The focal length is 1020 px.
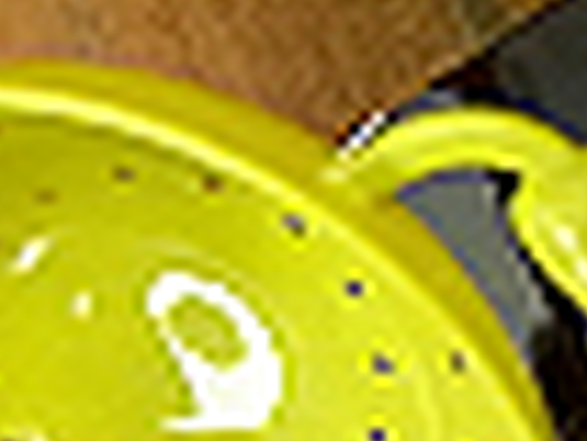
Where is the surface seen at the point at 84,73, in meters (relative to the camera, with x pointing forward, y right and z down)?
(0.145, -0.029, -0.021)

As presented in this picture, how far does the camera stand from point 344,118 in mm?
1124

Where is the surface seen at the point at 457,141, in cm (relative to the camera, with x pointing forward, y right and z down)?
(14.2, 2.3, -1.1)

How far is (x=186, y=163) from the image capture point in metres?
0.16

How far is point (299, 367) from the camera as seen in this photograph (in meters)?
0.16

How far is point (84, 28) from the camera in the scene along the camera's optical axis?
143.0cm

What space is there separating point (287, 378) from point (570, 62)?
1.793ft

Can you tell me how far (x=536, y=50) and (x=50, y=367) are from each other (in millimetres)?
569

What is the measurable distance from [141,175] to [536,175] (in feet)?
0.20

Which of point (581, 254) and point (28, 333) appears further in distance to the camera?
point (28, 333)

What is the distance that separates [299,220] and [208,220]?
0.02m

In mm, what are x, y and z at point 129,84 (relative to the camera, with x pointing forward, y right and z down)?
(146, -23, -19)

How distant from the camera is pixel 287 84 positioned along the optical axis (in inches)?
46.25

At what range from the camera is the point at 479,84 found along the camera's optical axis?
2.303 feet

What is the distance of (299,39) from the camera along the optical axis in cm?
114.2

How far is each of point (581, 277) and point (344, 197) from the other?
3.6cm

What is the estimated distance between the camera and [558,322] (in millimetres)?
642

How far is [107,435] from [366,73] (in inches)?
37.12

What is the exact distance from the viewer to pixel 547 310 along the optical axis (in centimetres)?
64.5
